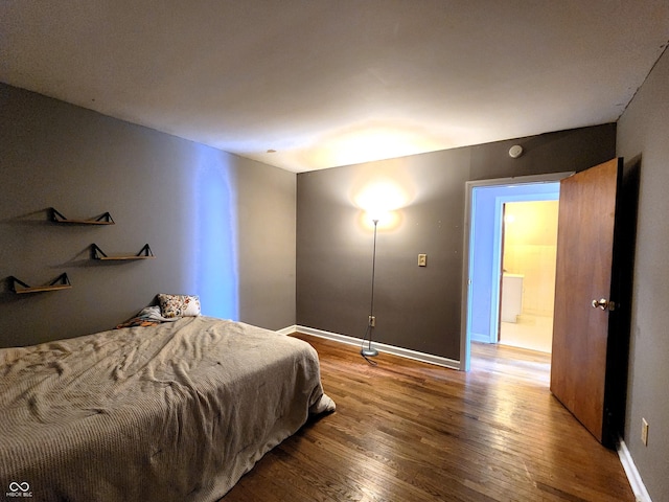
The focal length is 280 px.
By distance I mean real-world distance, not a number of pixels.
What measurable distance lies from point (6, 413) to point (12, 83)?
210cm

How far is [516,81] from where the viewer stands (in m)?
1.76

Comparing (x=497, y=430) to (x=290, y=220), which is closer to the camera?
(x=497, y=430)

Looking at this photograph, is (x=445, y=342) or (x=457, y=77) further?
(x=445, y=342)

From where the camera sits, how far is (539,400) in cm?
249

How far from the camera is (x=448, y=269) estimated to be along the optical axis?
10.2 ft

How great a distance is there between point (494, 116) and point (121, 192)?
3236mm

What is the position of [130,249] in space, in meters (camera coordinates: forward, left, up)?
(2.54, 1.86, 0.01)

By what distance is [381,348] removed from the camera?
3.56 meters

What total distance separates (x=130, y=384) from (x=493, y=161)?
3436 millimetres

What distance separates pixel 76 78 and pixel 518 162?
11.9 ft

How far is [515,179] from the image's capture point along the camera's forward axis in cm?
273

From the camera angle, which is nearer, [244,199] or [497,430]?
[497,430]

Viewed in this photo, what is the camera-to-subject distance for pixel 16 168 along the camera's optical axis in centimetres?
194

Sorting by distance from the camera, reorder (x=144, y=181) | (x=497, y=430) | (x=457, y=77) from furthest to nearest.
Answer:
(x=144, y=181) > (x=497, y=430) > (x=457, y=77)

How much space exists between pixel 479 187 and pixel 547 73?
135 cm

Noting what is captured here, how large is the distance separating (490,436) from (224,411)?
6.02ft

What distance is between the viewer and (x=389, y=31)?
137 cm

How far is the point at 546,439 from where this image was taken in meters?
1.98

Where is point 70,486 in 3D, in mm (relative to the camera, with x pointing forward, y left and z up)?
(1042, 981, -877)

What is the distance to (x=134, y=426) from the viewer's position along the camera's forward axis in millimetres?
1231

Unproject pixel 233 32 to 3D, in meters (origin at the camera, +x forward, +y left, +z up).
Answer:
(1.41, 0.51, 1.09)

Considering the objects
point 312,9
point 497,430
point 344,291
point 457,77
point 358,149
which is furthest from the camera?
point 344,291
